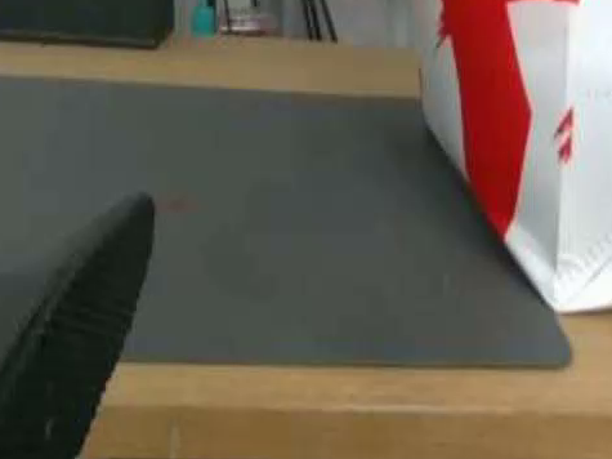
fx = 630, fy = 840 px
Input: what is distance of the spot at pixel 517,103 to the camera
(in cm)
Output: 33.0cm.
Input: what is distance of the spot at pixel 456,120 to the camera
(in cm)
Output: 38.3cm.
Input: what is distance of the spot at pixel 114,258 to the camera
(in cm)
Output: 10.2cm.
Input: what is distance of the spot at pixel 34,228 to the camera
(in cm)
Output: 39.5cm.
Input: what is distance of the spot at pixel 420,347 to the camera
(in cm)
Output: 30.9cm.
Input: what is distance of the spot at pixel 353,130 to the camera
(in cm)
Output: 57.2cm.
